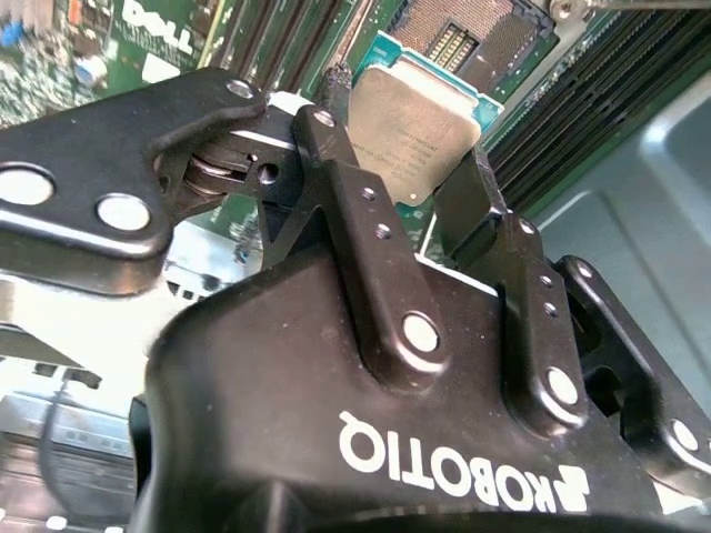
- What distance separates pixel <614, 394> from pixel <486, 44>?
a. 81 mm b. 132 mm
- b
- From the camera, how far is pixel <486, 44>?
a. 260 mm b. 165 mm c. 104 mm d. 66 mm
- b
- What is the depth value of pixel <691, 440>?
a. 142 mm b. 44 mm c. 79 mm
- c
- How far from the camera would you say pixel <614, 394> is?
a. 93 mm b. 180 mm
- a
- What depth would a depth sensor at the camera report for pixel <187, 96>?
a. 84 mm b. 175 mm
- a
- How far is pixel <114, 354> from me, looking through this camera?
a. 58 mm b. 91 mm
- a
